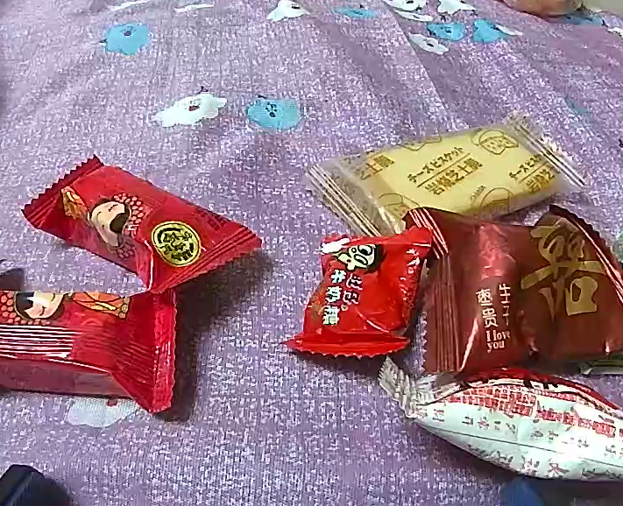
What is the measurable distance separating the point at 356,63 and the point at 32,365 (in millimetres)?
181

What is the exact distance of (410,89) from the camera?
0.716ft

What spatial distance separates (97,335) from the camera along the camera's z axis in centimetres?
11.7

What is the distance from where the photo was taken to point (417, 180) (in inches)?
6.53

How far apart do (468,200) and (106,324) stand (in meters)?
0.111

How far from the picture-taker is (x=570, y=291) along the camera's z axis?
12.6cm

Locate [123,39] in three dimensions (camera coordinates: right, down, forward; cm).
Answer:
(-9.4, -11.3, 25.1)

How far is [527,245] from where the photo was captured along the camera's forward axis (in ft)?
0.422

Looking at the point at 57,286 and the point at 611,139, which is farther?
the point at 611,139

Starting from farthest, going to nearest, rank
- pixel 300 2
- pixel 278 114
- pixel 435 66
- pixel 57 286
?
pixel 300 2, pixel 435 66, pixel 278 114, pixel 57 286

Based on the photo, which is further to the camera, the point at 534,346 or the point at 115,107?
the point at 115,107

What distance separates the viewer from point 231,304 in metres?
0.142

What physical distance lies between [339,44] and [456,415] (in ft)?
0.617

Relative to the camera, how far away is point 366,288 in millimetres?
130

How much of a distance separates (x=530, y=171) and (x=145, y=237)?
0.426ft

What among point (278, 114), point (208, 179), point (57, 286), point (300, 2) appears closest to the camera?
point (57, 286)

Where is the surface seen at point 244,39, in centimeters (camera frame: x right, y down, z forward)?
(-3.1, -10.4, 24.5)

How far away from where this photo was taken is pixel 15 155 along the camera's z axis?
187mm

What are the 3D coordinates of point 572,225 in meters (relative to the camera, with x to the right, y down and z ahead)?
(0.071, -0.009, 0.135)

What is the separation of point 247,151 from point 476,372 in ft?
0.368

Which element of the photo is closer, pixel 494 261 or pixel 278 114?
pixel 494 261

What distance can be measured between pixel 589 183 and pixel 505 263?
0.299 feet

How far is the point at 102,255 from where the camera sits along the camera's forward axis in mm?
149
